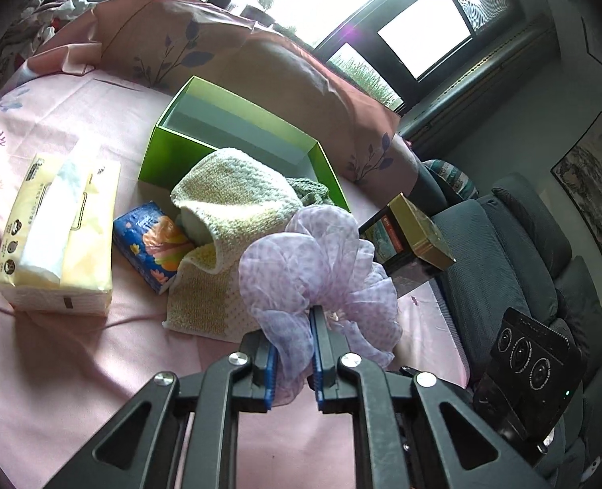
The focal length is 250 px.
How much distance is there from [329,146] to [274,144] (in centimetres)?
22.0

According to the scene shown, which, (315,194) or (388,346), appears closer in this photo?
(388,346)

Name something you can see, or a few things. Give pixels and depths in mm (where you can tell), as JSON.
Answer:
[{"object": "blue tissue packet", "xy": [150, 246], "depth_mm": 167}, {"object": "open green box", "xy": [170, 158], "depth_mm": 210}, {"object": "pink bed sheet", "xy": [98, 349], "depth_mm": 114}, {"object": "cream knitted towel", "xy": [233, 194], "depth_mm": 180}, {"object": "yellow tissue pack", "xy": [58, 234]}, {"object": "lilac mesh bath puff", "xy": [317, 277]}]

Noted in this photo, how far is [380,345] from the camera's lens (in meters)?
0.12

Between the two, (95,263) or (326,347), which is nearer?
(326,347)

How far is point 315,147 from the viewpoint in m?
0.44

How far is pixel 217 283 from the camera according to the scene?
215mm

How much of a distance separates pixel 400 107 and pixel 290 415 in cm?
167.3

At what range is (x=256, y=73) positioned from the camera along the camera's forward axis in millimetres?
432

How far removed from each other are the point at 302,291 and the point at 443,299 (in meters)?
0.88

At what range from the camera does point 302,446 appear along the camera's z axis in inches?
6.34

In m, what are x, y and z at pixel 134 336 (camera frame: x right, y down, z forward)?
(-0.123, 0.067, 0.141)

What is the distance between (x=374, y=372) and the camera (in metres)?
0.07

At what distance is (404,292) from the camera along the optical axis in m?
0.37

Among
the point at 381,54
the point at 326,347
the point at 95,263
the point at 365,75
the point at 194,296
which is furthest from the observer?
the point at 365,75

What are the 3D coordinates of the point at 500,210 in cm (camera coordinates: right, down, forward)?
(94.0, -16.9, 85.7)

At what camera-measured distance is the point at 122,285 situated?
0.506 ft
